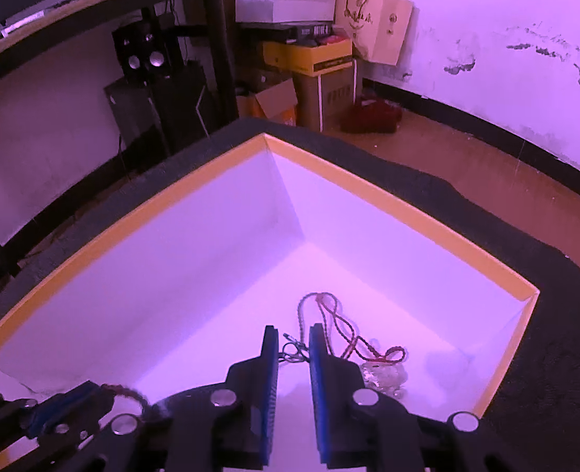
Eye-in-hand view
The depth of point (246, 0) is 93.5 cm.
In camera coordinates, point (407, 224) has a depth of 20.1 cm.
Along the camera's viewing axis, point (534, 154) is 107.1 cm out.
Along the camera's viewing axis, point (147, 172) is 43.3 cm out.
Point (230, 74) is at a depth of 80.7 cm.
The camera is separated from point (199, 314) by 27.0 cm.
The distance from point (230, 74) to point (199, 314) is 75.2 cm.
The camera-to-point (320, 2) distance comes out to 107.6 cm.
